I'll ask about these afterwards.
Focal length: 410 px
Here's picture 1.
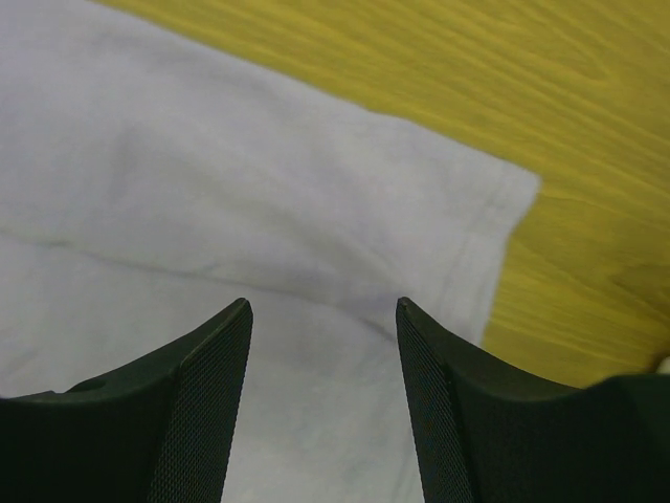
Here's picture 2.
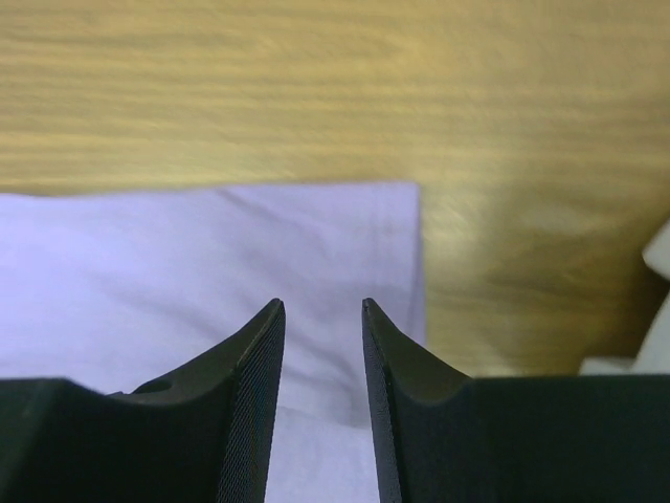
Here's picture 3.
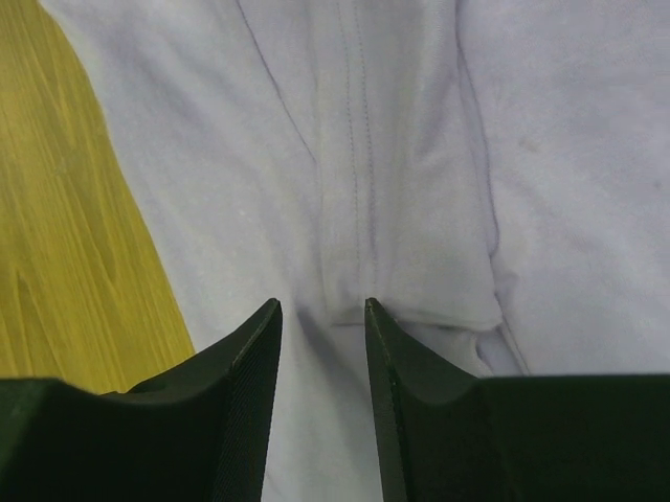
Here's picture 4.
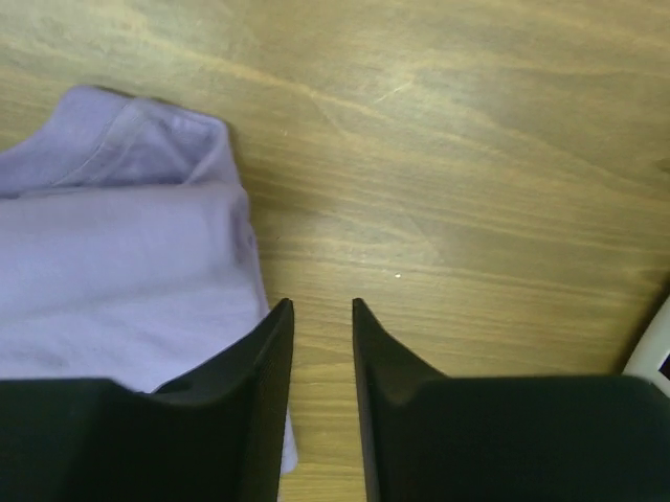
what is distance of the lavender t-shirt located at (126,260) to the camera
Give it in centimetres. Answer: 15.4 centimeters.
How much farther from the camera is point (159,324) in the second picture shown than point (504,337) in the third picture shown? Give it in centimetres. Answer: 7.3 centimeters.
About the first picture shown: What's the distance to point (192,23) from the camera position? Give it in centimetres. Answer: 18.7 centimeters.
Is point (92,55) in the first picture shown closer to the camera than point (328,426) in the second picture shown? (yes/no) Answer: Yes.
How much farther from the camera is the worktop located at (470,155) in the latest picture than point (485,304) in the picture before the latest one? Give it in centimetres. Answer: 4.7 centimeters.
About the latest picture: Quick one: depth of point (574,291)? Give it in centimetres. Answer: 22.8 centimeters.
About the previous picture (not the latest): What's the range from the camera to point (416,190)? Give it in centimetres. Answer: 14.9 centimeters.
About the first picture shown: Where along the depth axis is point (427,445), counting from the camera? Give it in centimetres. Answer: 10.0 centimeters.
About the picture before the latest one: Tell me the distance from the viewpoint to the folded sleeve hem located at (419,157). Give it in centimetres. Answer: 14.7 centimeters.
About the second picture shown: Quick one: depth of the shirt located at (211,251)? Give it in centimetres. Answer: 21.0 centimeters.
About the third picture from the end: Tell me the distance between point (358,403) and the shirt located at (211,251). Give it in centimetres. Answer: 10.8 centimeters.
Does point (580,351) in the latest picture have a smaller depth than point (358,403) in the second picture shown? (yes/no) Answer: No.
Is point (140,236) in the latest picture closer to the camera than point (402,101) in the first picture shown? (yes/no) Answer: Yes.
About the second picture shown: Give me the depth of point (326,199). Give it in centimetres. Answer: 20.4 centimeters.
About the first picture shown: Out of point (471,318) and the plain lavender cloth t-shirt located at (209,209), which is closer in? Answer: The plain lavender cloth t-shirt located at (209,209).
